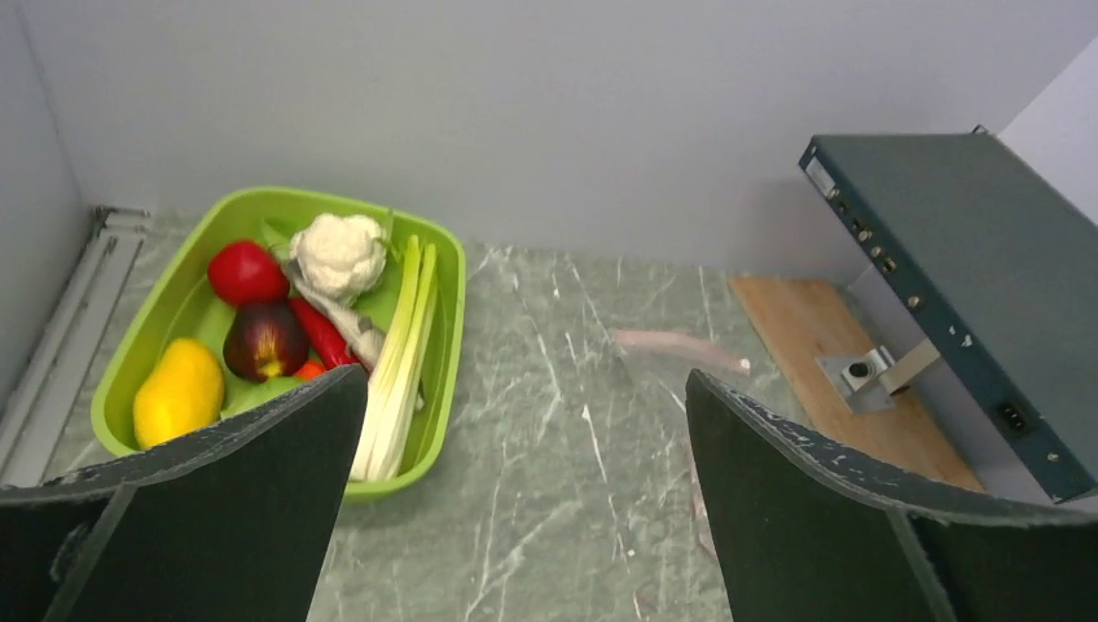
Q1. I'm curious how wide the red tomato at (245, 275) is. Measure in cm.
A1. 6.5 cm.

Q2. If you stretched a string from the lime-green plastic tray at (257, 214) straight to the red tomato at (245, 275), how long would it be in cm?
A2. 11.0 cm.

